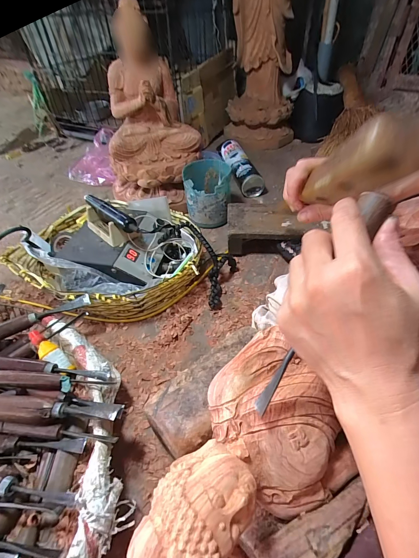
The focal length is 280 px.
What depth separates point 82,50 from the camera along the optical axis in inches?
30.56

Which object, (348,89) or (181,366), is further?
(348,89)

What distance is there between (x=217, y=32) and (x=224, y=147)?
0.327 metres

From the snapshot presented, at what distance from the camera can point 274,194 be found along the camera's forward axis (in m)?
0.788

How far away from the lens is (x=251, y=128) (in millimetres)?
928

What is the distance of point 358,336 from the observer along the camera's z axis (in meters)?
0.160

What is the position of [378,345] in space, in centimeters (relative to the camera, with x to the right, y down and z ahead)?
(9.5, 3.7, 15.7)

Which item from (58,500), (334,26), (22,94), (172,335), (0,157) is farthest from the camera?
(22,94)

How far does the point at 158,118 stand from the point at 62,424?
61.2 cm

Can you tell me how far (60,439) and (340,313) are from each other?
31.6 centimetres

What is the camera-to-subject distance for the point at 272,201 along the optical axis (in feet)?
2.534

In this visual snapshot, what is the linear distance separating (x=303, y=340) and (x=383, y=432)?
0.064 m

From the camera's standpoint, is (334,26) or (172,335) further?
(334,26)

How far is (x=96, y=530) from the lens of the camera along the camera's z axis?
0.828 ft

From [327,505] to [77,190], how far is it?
32.82 inches

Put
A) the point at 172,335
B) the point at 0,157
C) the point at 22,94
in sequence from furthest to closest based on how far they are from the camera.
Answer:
the point at 22,94, the point at 0,157, the point at 172,335

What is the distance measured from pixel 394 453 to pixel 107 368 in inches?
12.29

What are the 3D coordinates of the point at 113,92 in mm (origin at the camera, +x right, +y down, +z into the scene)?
(-200, -389, 597)

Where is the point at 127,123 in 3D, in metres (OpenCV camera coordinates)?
(-0.181, -0.344, 0.634)

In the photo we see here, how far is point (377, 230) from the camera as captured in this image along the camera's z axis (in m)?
0.185

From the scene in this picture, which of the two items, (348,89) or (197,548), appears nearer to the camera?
(197,548)

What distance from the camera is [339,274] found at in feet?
0.527

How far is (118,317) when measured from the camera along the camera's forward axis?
48.4 centimetres
